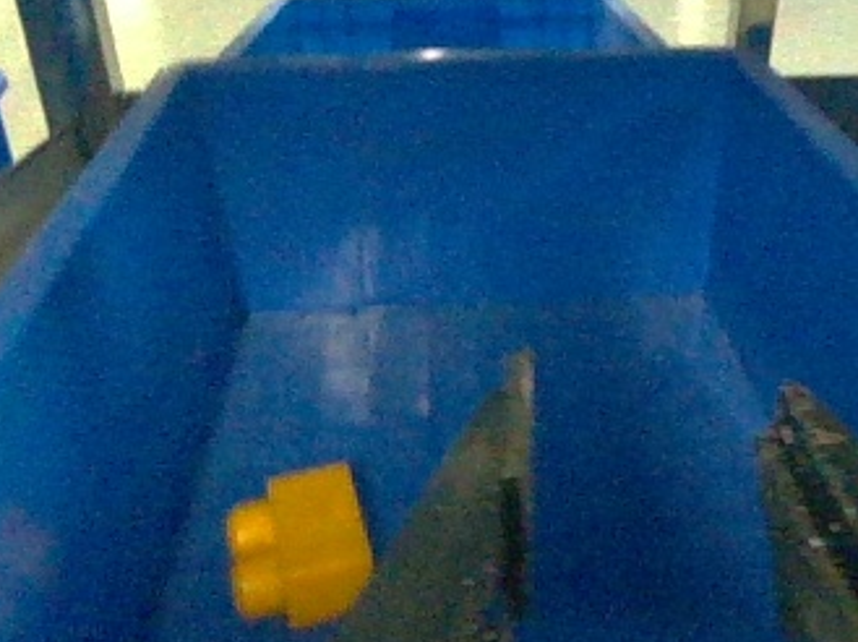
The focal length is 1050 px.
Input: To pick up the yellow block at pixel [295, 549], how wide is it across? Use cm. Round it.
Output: 6 cm.
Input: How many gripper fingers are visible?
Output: Two gripper fingers are visible.
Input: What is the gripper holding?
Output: The gripper isn't holding anything.
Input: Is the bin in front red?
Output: No, the bin is blue.
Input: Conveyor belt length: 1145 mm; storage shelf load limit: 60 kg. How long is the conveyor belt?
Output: 1145 mm
